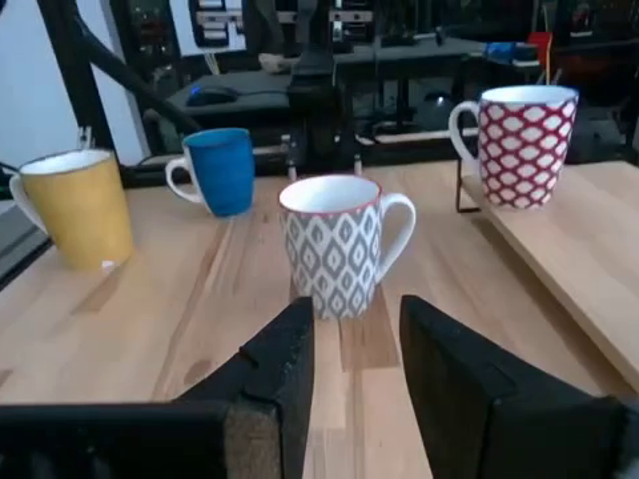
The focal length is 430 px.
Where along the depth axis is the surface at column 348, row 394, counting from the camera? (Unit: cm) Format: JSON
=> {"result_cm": 29.7}
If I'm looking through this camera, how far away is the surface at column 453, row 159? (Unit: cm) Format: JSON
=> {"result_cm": 71.8}
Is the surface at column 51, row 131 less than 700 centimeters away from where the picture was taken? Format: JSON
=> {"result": true}
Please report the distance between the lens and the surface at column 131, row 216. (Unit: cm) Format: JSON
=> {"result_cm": 61.9}
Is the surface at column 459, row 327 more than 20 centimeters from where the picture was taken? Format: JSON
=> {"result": false}
